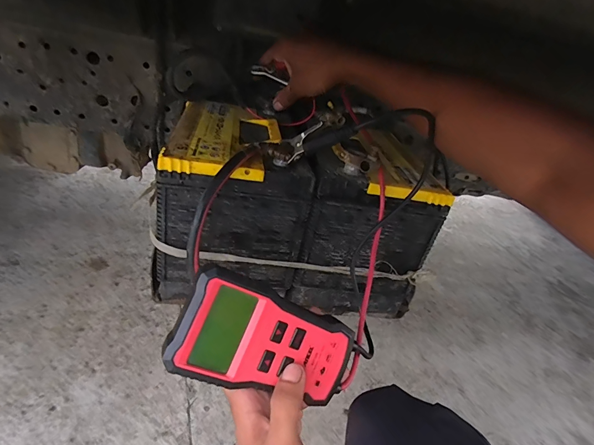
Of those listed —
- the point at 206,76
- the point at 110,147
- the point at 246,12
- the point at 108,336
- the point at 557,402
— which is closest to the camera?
the point at 246,12

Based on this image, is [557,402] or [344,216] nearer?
[344,216]

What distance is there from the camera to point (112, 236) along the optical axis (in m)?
1.23

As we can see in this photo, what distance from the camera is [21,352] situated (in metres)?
0.79

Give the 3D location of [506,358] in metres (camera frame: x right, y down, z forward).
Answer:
(0.691, 0.450, 1.151)

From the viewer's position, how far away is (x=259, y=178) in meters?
0.38

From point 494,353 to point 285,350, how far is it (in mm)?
1148

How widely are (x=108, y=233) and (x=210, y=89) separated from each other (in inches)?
32.36

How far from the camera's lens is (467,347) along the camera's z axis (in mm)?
1146

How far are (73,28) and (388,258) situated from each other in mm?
642

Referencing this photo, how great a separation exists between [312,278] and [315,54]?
0.973 ft

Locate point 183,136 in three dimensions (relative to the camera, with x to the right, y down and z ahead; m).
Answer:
(-0.134, -0.102, 0.413)

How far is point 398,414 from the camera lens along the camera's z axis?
0.47 metres

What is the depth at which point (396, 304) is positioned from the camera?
0.52 m

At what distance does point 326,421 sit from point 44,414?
586mm

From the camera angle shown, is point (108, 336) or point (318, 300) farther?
point (108, 336)

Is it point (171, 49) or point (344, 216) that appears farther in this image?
point (171, 49)

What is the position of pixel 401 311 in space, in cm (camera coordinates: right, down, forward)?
(16.4, 13.9, 54.5)

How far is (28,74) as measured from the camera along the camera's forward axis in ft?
2.04

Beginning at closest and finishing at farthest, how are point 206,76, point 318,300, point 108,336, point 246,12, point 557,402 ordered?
point 318,300
point 246,12
point 206,76
point 108,336
point 557,402

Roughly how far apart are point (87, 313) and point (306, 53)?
0.86 metres

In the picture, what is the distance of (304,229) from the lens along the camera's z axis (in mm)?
430

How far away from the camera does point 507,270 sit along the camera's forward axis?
168.5 centimetres
